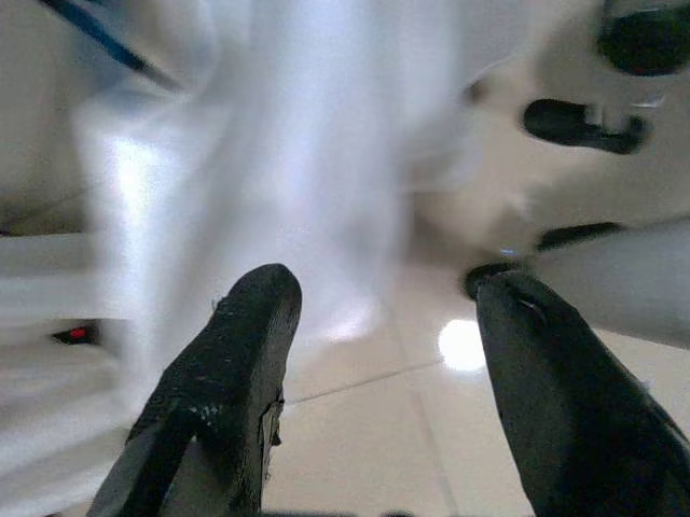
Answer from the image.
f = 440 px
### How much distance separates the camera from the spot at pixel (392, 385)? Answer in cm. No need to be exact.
77 cm

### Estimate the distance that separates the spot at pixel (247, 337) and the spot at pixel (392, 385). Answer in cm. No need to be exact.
74 cm

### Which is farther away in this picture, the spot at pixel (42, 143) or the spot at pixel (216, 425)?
the spot at pixel (42, 143)

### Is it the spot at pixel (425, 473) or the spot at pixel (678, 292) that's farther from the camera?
the spot at pixel (425, 473)

